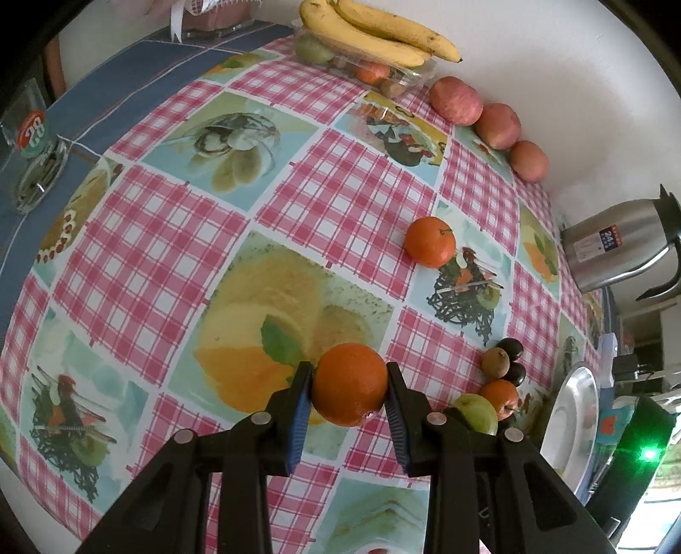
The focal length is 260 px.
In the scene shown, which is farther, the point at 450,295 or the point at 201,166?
the point at 450,295

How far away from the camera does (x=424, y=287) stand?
0.647 feet

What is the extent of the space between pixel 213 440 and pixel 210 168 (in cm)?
18.0

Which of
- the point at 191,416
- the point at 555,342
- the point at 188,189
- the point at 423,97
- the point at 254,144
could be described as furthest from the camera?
the point at 423,97

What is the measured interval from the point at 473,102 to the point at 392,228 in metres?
0.25

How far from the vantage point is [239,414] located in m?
0.13

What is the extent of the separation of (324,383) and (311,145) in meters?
0.19

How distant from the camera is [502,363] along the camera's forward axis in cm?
18.3

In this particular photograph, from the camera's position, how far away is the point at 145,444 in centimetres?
10.5

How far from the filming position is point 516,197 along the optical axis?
0.942 feet

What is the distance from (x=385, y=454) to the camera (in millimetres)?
156

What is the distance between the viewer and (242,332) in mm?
146

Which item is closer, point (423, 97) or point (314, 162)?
point (314, 162)

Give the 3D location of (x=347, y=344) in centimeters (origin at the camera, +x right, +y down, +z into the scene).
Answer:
(0.1, 1.8, 10.7)

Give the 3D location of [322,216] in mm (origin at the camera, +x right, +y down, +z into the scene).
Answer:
(-16, -60, 181)

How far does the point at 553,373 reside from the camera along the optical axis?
0.24 metres

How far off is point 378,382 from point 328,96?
0.27m
